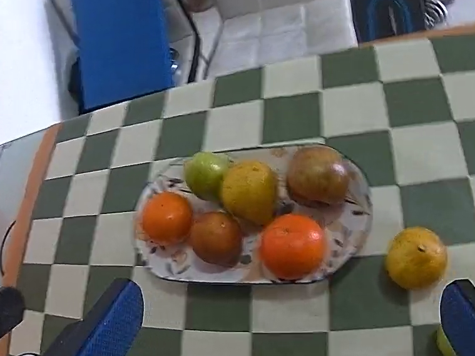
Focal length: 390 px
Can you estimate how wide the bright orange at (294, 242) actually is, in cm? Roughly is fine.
Approx. 6 centimetres.
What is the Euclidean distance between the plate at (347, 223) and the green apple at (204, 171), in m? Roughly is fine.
Approx. 0.16 metres.
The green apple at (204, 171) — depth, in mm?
Approx. 404 millimetres.
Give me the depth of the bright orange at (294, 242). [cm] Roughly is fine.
Approx. 34 centimetres.
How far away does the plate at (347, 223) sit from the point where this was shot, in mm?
Approx. 387 millimetres.
